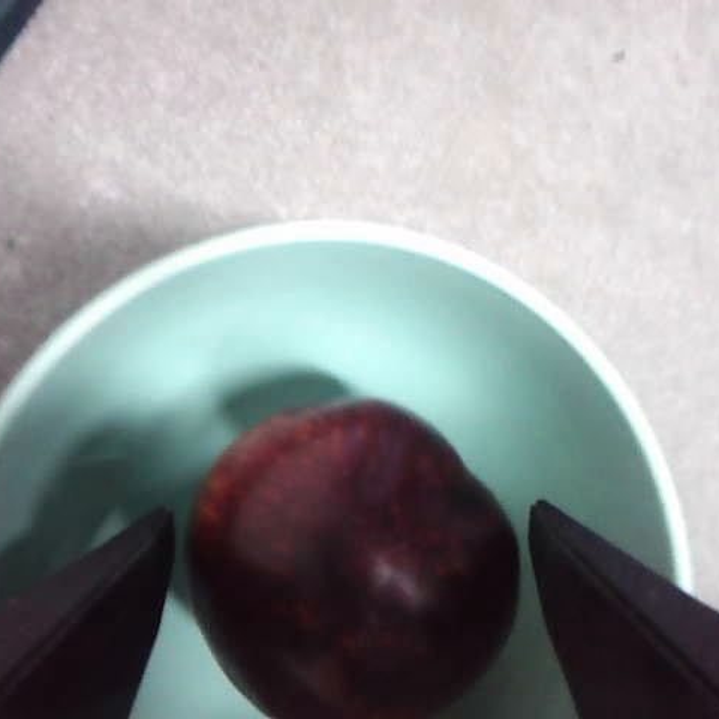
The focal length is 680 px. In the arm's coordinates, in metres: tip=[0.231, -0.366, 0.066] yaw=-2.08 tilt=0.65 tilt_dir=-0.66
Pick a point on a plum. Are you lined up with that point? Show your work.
Plum: pixel (355, 559)
Where the gripper would land, going straight down: (359, 524)
Offset right in the image ≈ -0.003 m
Offset up in the image ≈ -0.006 m
Image right, in the arm's axes = (cos(yaw), sin(yaw)) = (cos(-2.08), sin(-2.08)) = (-0.487, -0.873)
Image up, in the arm's axes = (-sin(yaw), cos(yaw)) = (0.873, -0.487)
Move = offset right * image right + offset up * image up = -0.003 * (-0.487, -0.873) + (-0.006) * (0.873, -0.487) = (-0.004, 0.006) m
Target = tip + move = (0.231, -0.366) + (-0.004, 0.006) = (0.227, -0.360) m
Length of the move = sqrt((-0.004)^2 + 0.006^2) = 0.007 m
Lined up (within 0.02 m)? 0.007 < 0.02, so yes
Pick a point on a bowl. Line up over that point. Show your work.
Bowl: pixel (312, 321)
Where the gripper would land, going straight down: (359, 524)
Offset right in the image ≈ -0.008 m
Offset up in the image ≈ 0.045 m
Image right, in the arm's axes = (cos(yaw), sin(yaw)) = (cos(-2.08), sin(-2.08)) = (-0.487, -0.873)
Image up, in the arm's axes = (-sin(yaw), cos(yaw)) = (0.873, -0.487)
Move = offset right * image right + offset up * image up = -0.008 * (-0.487, -0.873) + 0.045 * (0.873, -0.487) = (0.043, -0.015) m
Target = tip + move = (0.231, -0.366) + (0.043, -0.015) = (0.274, -0.381) m
Length of the move = sqrt(0.043^2 + (-0.015)^2) = 0.046 m
Lined up to begin with (within 0.02 m)? 0.046 >= 0.02, so no
